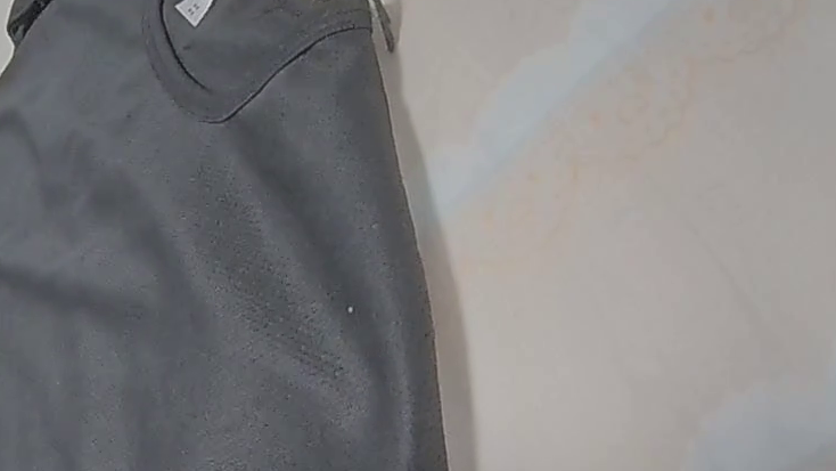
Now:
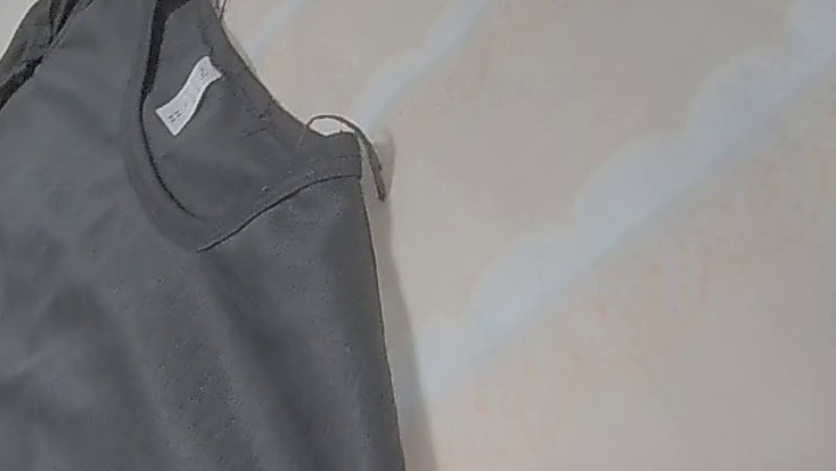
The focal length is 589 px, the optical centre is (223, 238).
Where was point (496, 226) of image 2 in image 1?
[496, 58]
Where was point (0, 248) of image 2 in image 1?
[34, 159]
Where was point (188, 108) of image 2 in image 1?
[206, 0]
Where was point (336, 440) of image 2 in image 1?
[359, 264]
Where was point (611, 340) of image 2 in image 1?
[606, 143]
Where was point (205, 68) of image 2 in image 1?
out of view
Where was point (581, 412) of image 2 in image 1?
[583, 210]
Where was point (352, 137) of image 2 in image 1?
out of view
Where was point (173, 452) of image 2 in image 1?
[210, 302]
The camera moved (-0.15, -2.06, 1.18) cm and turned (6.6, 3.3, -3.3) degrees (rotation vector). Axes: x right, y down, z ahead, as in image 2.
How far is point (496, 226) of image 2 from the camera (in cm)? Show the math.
Same point in image 1: (496, 58)
Lens distortion: too large to triangulate
Depth by eye ≈ 12.1 cm
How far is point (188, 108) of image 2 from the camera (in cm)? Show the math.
Same point in image 1: (206, 0)
Lens distortion: too large to triangulate
Depth by eye ≈ 23.5 cm
